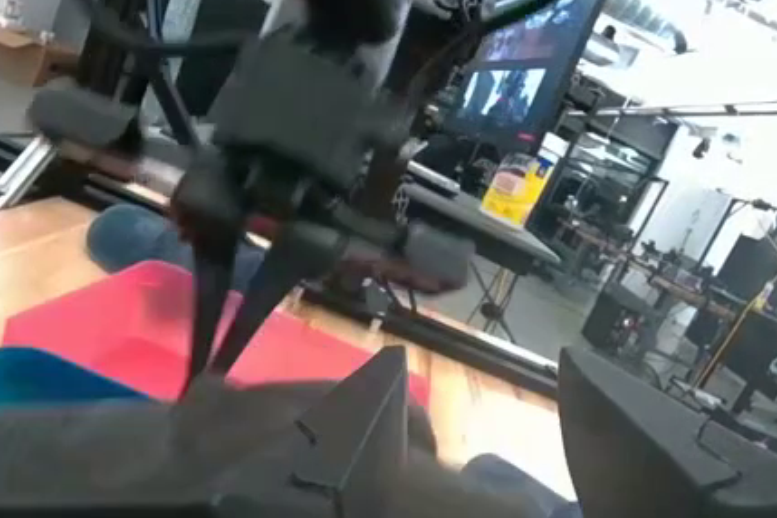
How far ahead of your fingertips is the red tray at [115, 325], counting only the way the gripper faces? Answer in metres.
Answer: 0.311 m
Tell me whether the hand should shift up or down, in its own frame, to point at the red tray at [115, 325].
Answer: down
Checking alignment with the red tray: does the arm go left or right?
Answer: left
